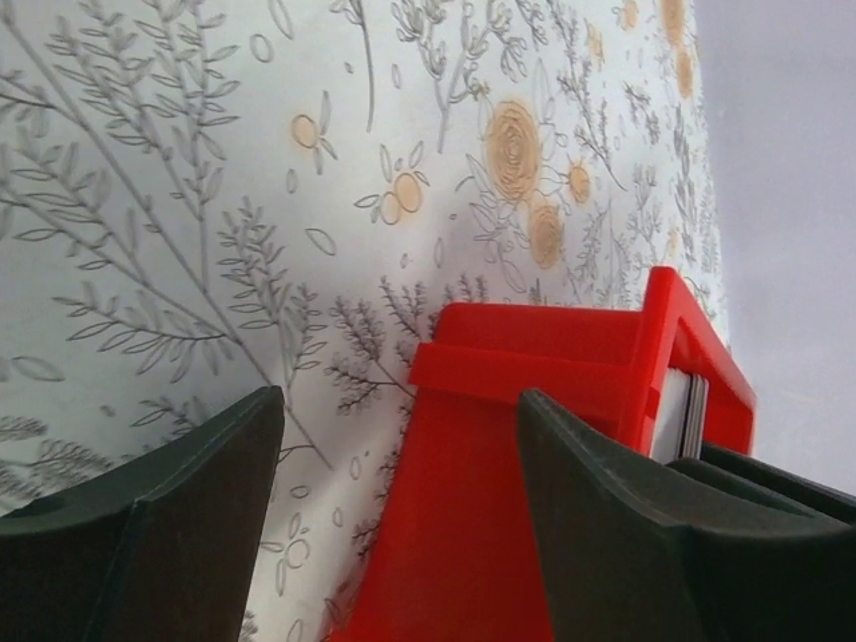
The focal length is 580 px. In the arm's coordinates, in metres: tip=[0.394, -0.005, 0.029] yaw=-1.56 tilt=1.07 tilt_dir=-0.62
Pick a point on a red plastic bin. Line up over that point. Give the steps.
Red plastic bin: at (450, 589)
Spot straight below the gripper: (334, 386)
Offset right in the picture ~ 0.016 m
Offset up in the picture ~ -0.057 m
Picture right, in the arm's axes = (cos(yaw), sin(yaw)) = (cos(-1.56), sin(-1.56)) = (0.011, -1.000)
Picture up, in the arm's axes = (-sin(yaw), cos(yaw)) = (1.000, 0.011)
Move = offset right * picture right + offset up * picture up = 0.016 * (0.011, -1.000) + (-0.057) * (1.000, 0.011) = (-0.057, -0.017) m
New position = tip + move = (0.394, -0.005) + (-0.057, -0.017) = (0.337, -0.022) m
Distance to move = sqrt((-0.057)**2 + (-0.017)**2) = 0.059 m
Lined up before the move (within 0.02 m)? 0.059 >= 0.02, so no
